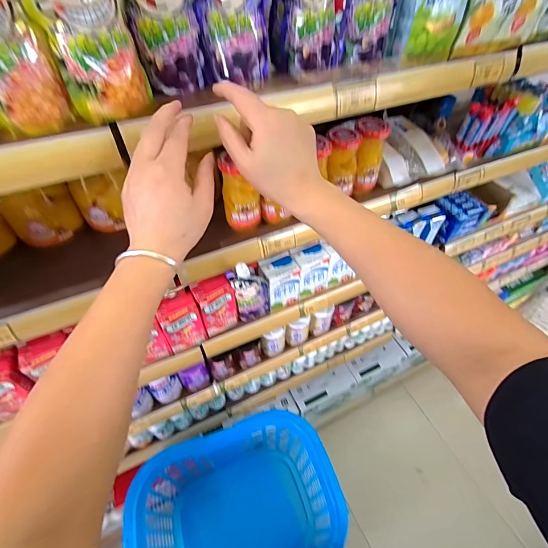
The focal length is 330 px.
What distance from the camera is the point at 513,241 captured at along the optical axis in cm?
98.5

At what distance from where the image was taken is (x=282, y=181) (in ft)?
1.013

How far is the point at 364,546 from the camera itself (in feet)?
3.784

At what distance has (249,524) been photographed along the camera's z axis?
850mm

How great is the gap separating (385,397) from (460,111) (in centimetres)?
125.3

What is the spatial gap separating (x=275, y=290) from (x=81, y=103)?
403 millimetres

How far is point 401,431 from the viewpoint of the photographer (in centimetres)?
146.1

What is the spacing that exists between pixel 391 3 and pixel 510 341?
0.400 m

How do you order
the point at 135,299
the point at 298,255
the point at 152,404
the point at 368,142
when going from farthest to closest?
the point at 152,404 > the point at 298,255 > the point at 368,142 > the point at 135,299

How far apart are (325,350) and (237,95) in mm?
811

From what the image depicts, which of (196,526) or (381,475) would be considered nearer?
(196,526)

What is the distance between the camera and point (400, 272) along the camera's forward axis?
0.977 ft

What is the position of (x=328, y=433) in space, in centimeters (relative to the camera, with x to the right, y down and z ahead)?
(30.5, 89.2, 182.3)

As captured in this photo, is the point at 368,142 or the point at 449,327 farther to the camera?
the point at 368,142

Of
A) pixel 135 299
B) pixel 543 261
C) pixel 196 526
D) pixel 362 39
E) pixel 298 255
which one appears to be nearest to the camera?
pixel 135 299

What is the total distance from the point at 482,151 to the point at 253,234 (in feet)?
1.745

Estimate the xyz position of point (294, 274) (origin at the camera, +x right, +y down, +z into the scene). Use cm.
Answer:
(3.8, 0.1, 61.2)

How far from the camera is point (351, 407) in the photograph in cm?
170.3

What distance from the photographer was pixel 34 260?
593mm

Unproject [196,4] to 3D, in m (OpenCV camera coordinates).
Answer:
(-0.080, -0.283, 0.352)

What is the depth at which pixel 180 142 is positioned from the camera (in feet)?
1.029

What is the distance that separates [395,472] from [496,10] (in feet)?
5.607

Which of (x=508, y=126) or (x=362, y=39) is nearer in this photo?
(x=362, y=39)
